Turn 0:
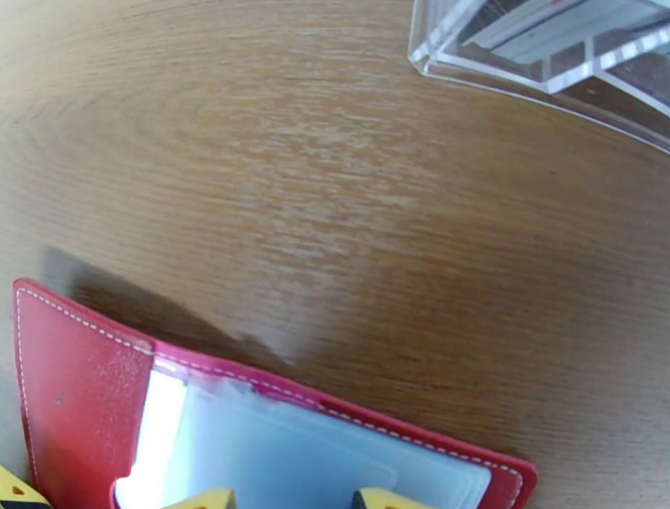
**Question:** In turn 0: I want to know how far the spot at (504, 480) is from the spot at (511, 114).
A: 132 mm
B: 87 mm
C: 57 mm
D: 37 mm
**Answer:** B

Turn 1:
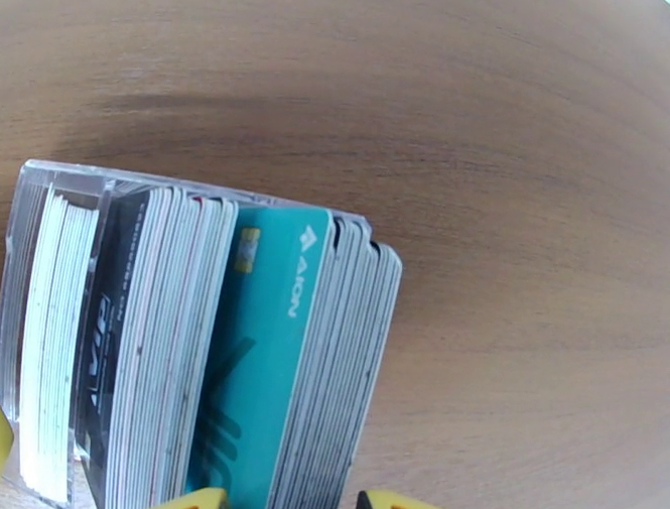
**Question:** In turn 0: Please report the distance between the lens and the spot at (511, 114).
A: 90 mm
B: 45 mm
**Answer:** A

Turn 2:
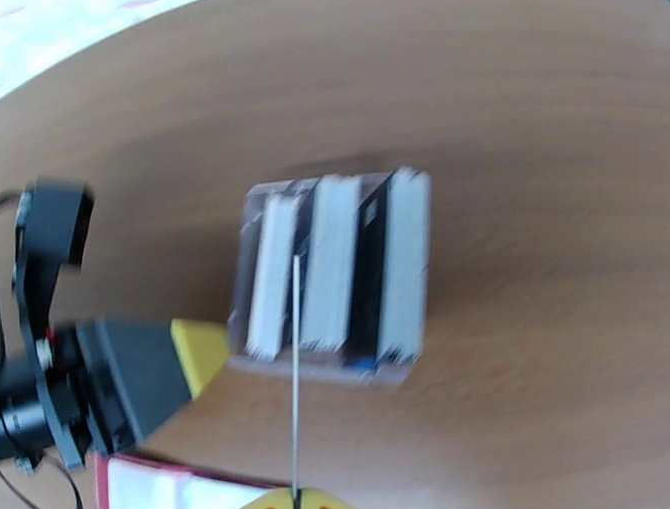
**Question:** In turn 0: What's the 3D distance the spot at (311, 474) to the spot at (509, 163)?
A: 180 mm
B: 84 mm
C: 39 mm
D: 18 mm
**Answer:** B

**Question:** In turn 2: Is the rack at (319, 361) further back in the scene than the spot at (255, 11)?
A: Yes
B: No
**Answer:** B

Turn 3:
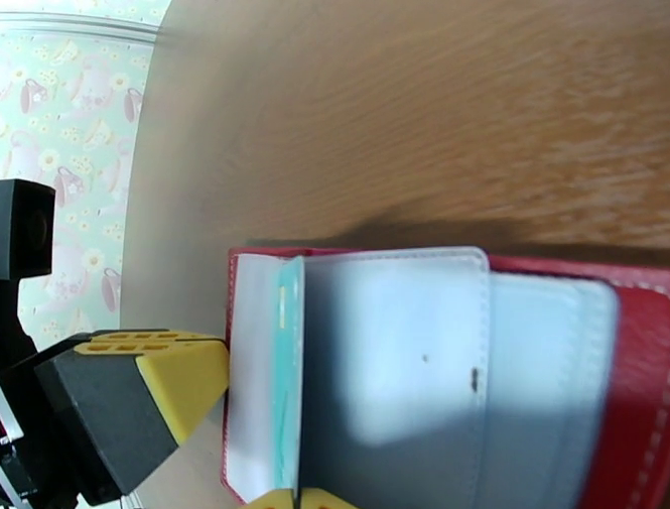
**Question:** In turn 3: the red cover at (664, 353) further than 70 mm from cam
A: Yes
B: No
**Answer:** B

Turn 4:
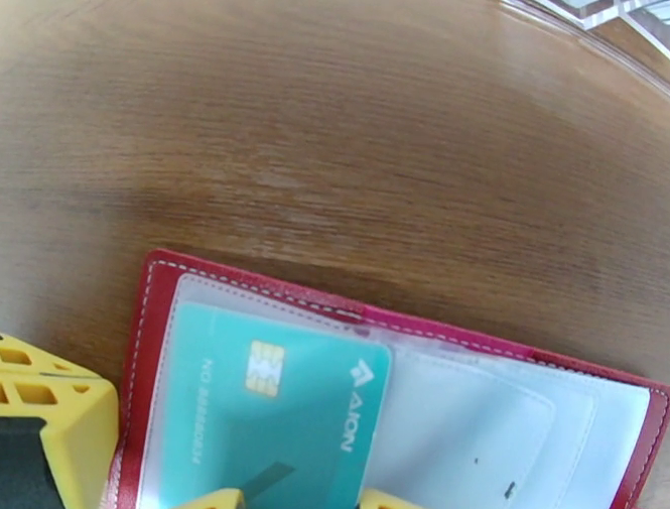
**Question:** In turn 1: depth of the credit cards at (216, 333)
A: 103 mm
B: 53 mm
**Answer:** A

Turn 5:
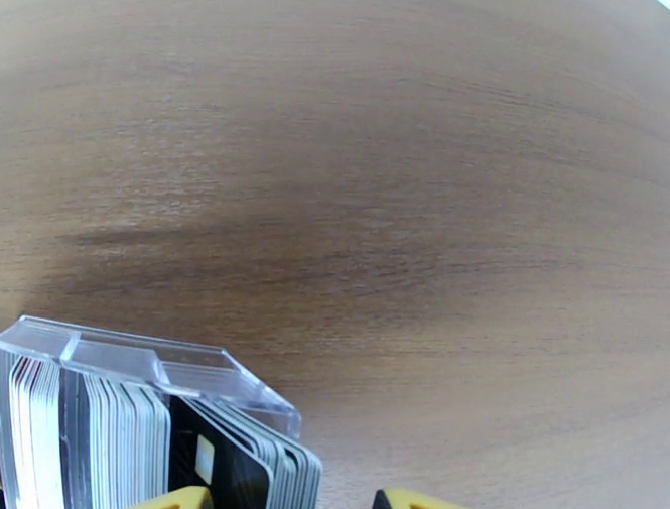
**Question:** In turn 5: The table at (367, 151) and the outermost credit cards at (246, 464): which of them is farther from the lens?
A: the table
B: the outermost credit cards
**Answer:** A

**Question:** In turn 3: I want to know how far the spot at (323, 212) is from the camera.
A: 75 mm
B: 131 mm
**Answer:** B

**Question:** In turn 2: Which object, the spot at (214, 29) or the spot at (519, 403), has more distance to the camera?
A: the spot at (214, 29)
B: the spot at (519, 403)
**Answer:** A

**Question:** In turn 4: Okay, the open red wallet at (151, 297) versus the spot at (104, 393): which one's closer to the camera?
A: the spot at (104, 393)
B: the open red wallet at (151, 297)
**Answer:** A

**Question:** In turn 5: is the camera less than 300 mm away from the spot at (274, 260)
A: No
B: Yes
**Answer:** B

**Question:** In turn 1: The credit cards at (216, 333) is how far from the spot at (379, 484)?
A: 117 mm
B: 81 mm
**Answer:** A

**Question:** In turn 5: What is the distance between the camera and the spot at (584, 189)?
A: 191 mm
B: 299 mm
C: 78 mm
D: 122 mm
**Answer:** A

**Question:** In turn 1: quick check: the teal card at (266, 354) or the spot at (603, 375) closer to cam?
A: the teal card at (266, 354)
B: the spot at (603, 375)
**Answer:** A

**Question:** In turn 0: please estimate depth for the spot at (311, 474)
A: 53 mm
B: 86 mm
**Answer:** B

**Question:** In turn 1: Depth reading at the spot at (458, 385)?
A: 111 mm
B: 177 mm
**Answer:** B

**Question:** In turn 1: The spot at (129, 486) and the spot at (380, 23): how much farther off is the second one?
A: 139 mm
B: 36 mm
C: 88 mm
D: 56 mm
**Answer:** C

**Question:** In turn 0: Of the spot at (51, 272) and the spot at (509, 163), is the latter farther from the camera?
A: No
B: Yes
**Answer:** A

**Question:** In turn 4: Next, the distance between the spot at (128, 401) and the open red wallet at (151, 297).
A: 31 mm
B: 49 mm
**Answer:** A

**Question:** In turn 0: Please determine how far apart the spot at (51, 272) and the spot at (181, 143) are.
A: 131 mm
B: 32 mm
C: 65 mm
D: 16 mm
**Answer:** C

